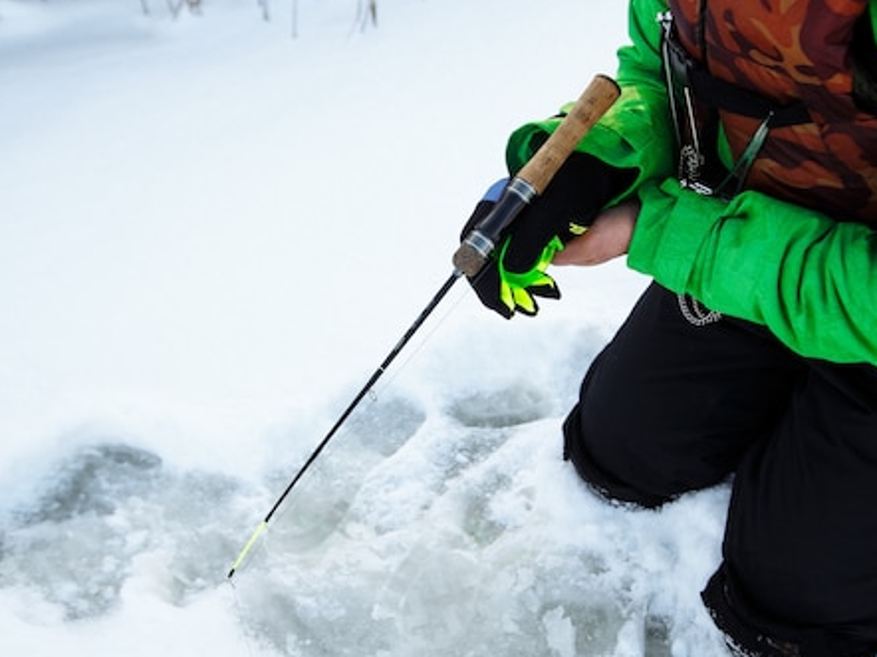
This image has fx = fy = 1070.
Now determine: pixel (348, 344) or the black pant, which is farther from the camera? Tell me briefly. Pixel (348, 344), I'd say.
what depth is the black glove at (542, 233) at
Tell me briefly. Close to 3.4 feet.
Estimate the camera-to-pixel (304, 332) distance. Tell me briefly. It's about 5.0 feet away.
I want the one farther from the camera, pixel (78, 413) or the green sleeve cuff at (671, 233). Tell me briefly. Probably pixel (78, 413).
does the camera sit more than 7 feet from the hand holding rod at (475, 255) no
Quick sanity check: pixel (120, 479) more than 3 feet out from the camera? yes
